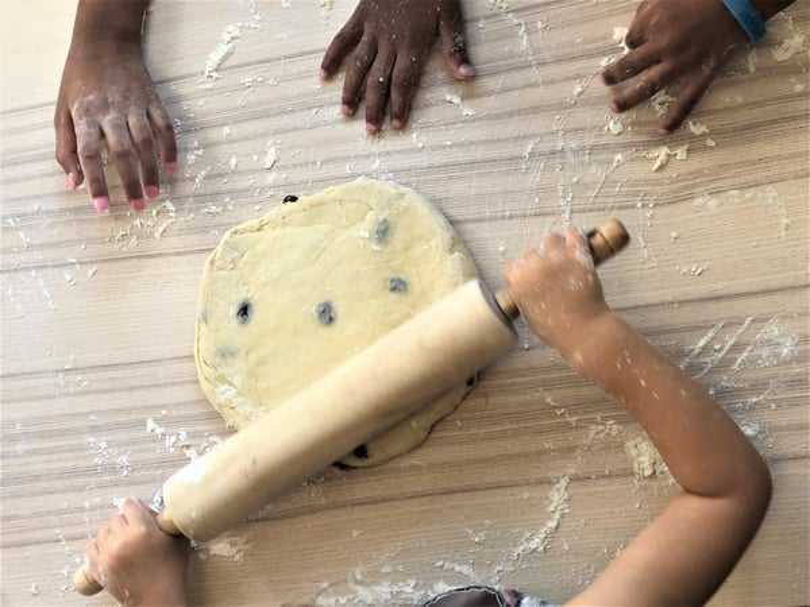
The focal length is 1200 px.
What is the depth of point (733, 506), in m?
0.77
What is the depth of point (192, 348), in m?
0.92
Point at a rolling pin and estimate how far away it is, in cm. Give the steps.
Pixel: (344, 406)
Edge pixels: (73, 580), (624, 228)
Size in pixels = √((624 - 73)² + (580 - 228)²) = 654 px
Actual size ≈ 42.0 cm
Depth = focal length · actual size / size in pixels = 1200 · 42.0 / 654 = 77.1 cm
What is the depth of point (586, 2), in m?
0.92
